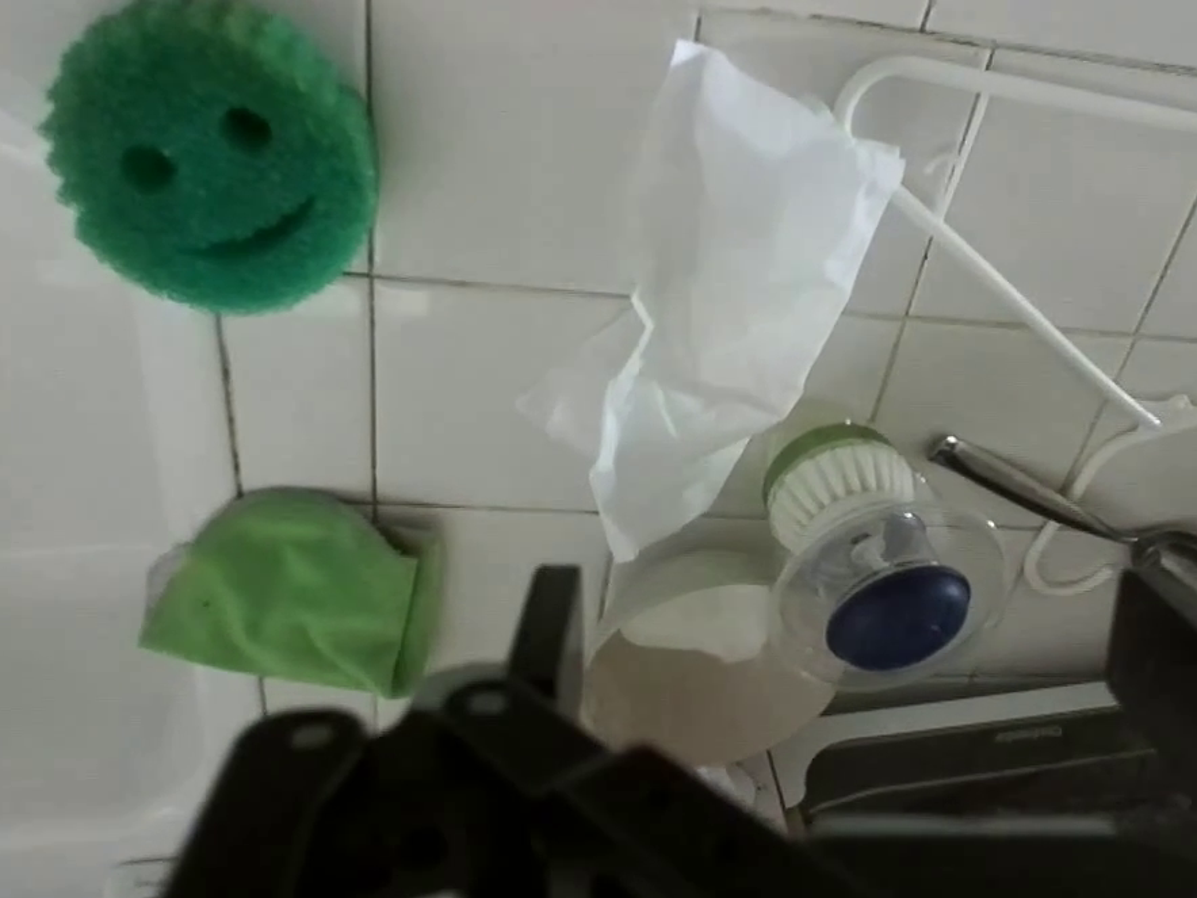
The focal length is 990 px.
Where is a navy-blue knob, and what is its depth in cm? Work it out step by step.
Position in the image: (898, 618)
Endpoints: (828, 645), (969, 595)
Apparent size = sqrt((969 - 828)**2 + (645 - 595)**2) = 150 px
True size ~ 5.7 cm
Distance from the camera = focal length * true size / apparent size = 990 * 5.7 / 150 = 37.6 cm
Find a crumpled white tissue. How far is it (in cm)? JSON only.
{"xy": [729, 300], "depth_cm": 39.1}
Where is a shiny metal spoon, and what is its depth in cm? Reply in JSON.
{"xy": [1033, 493], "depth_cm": 49.0}
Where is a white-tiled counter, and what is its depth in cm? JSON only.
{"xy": [485, 394], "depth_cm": 42.5}
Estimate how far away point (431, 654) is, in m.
0.508
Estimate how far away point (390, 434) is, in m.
0.430
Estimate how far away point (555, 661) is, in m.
0.127
